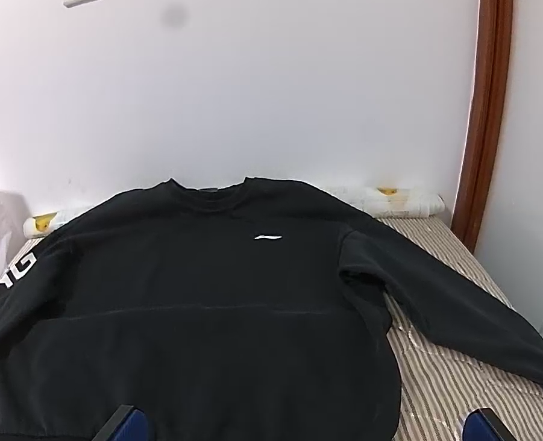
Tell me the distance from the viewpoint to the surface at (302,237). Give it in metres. 0.670 m.
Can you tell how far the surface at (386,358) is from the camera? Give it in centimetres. 40.0 cm.
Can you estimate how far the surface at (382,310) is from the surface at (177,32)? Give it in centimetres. 62.3 cm.
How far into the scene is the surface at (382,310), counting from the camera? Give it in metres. 0.482 m.
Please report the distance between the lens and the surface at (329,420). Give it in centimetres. 33.4 cm.
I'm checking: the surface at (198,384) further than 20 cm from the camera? Yep.
